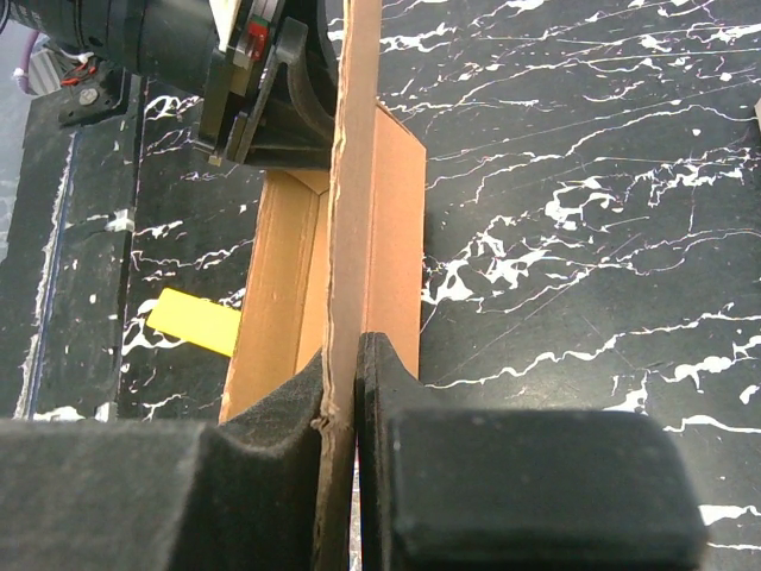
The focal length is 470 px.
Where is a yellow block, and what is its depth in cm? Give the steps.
Position in the image: (205, 324)
Edge pixels: (188, 341), (203, 300)
Size in pixels = √((203 − 188)² + (341 − 300)²) = 44 px
True size ≈ 2.9 cm
Distance from the camera = focal length × true size ÷ size in pixels = 470 × 2.9 ÷ 44 = 31.0 cm
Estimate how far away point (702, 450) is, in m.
0.234
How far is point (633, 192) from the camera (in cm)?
29.2
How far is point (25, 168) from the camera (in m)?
0.434
